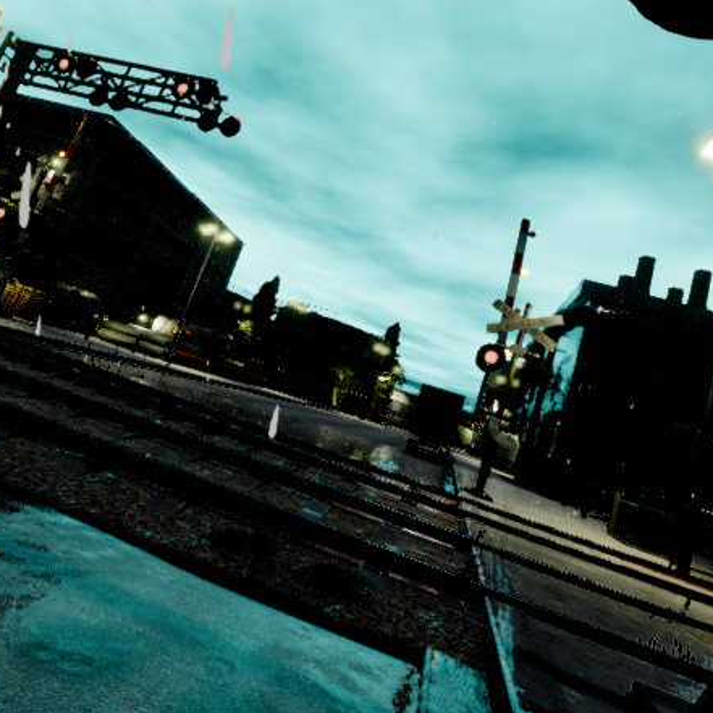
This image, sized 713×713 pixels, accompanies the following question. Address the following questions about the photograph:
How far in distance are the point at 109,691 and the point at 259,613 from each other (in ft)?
4.10

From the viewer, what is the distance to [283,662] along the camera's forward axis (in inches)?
117

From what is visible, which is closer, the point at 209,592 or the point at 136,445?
the point at 209,592

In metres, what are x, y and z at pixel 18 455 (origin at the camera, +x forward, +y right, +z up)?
(4.73, -2.97, -0.84)

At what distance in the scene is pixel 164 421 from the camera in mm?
9486

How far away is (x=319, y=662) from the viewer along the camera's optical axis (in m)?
3.10

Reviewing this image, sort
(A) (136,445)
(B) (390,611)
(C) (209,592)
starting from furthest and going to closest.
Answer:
(A) (136,445) > (B) (390,611) > (C) (209,592)

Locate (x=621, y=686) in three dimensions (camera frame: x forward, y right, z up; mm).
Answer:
(3493, 1691, -2074)

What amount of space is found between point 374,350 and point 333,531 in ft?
242

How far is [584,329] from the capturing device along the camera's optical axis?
83.5 ft

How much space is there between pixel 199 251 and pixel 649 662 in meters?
52.1

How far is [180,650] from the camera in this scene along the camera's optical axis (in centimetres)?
275

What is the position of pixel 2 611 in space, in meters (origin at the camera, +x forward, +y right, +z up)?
(2.57, -1.64, -1.16)

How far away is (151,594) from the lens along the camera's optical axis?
3221 mm

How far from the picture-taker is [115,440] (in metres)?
6.59

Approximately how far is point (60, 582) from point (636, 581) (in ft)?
26.5

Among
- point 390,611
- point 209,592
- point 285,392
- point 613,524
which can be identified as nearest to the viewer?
point 209,592

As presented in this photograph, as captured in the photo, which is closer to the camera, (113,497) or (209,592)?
(209,592)

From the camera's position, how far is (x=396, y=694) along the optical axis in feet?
9.96

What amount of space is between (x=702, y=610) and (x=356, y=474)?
5.29 meters

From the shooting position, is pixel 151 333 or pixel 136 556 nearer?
pixel 136 556

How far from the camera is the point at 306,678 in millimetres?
2887

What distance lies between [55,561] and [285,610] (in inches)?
56.2
